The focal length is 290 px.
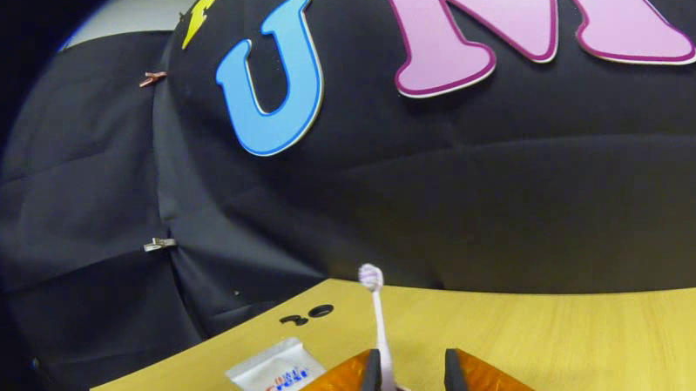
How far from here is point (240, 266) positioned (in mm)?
746

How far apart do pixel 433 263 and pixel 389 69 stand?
330 mm

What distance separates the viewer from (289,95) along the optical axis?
0.444m

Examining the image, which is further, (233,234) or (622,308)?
(233,234)

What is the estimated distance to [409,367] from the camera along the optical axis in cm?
25.3

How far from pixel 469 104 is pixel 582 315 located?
323 mm

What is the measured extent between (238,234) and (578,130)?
0.792 metres

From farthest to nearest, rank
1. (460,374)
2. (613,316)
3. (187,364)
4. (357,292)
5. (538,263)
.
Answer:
(357,292) → (187,364) → (538,263) → (613,316) → (460,374)

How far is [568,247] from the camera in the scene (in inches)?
10.09

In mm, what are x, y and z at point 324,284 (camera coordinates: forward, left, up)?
(615, 59, -228)

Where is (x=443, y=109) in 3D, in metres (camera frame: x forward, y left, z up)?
(0.305, -0.108, 0.119)

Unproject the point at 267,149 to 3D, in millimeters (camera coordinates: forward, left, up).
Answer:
(531, 159, 105)

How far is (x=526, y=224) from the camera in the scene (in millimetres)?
287

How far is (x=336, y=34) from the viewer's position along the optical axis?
35.2cm

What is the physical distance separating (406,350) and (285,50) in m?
0.547

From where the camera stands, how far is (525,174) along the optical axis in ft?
0.883

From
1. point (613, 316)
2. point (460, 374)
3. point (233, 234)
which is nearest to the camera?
point (460, 374)

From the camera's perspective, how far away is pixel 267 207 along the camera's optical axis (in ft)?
2.083

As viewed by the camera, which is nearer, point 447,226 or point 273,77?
point 447,226

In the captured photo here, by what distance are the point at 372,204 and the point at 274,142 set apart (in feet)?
0.761

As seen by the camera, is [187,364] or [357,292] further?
[357,292]

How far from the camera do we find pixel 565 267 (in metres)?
0.265

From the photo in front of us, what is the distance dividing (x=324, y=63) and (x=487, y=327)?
478mm
